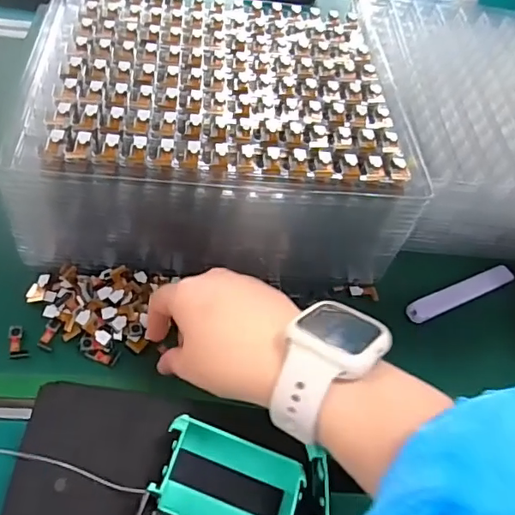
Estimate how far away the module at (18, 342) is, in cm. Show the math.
Opposite edges: (13, 325), (19, 358)
Actual size ≈ 2.3 cm
Apparent size = √((19 - 13)² + (358 - 325)²) = 34 px
Focal length ≈ 520 px
Distance = focal length · actual size / apparent size = 520 · 2.3 / 34 = 35.2 cm
